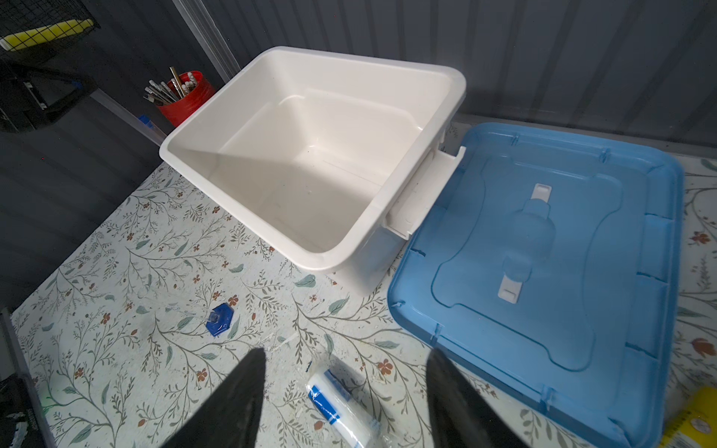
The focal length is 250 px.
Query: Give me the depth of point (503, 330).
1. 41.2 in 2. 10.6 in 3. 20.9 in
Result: 2.
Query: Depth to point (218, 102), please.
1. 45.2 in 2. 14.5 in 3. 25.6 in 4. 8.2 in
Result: 2.
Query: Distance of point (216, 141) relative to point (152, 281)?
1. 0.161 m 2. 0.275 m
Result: 2.
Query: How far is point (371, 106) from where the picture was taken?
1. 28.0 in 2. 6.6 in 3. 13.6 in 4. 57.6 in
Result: 3.
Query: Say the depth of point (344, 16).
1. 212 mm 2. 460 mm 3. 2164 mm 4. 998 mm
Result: 2.
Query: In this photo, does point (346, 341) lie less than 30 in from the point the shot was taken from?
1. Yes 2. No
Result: 1.
